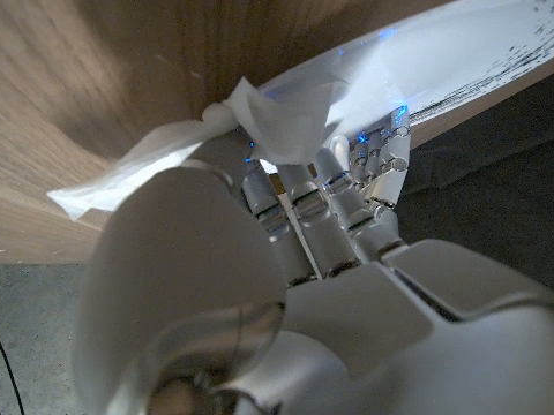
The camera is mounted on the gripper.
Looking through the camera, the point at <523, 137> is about 17.4 in away.
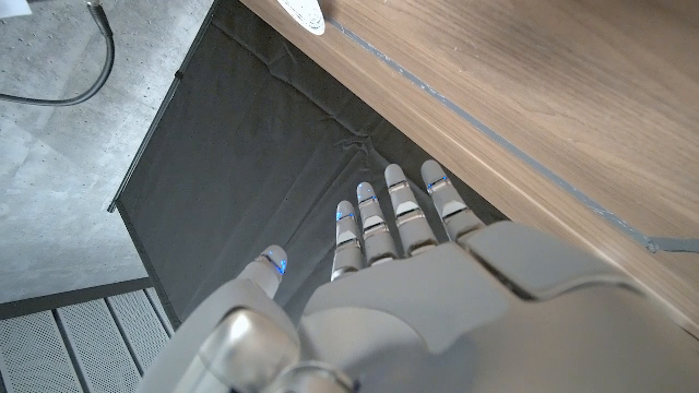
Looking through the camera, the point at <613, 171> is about 7.8 in away.
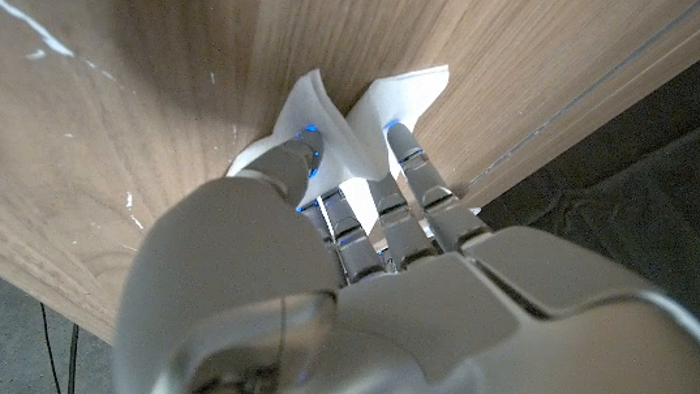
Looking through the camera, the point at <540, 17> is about 5.4 in away.
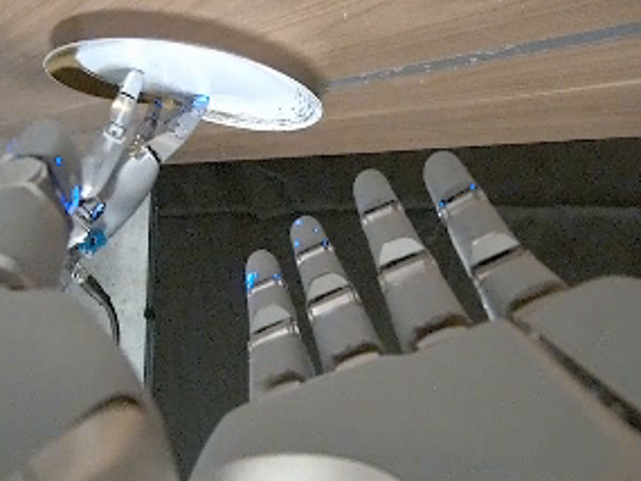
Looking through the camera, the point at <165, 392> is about 44.8 in away.
